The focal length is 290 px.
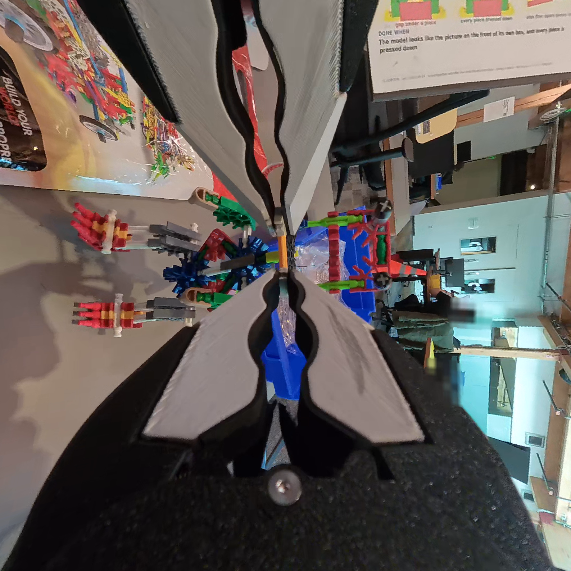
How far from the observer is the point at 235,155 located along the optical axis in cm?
11.5

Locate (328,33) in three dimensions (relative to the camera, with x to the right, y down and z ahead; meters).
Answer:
(0.013, -0.074, 0.091)

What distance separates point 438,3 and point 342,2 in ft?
1.038

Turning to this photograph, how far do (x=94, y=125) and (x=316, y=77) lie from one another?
0.202m

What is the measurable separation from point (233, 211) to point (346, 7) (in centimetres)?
11.7

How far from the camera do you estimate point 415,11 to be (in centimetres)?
29.5

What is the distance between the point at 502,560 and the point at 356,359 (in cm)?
4.8

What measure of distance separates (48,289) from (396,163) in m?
1.869

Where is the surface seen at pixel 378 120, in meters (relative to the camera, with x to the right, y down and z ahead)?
(0.412, -0.718, 1.332)

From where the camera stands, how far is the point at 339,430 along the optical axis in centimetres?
6.4

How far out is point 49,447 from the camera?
0.190 meters

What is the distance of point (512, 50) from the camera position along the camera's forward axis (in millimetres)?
331

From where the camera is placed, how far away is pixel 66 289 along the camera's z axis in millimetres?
207

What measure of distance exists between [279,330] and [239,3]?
292mm

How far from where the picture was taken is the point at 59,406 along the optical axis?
0.198m

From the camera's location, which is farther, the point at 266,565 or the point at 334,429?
the point at 334,429

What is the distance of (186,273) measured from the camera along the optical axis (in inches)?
8.16

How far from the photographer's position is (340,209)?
2988 mm

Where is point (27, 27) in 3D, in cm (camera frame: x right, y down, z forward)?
(-16.2, -16.0, 19.3)
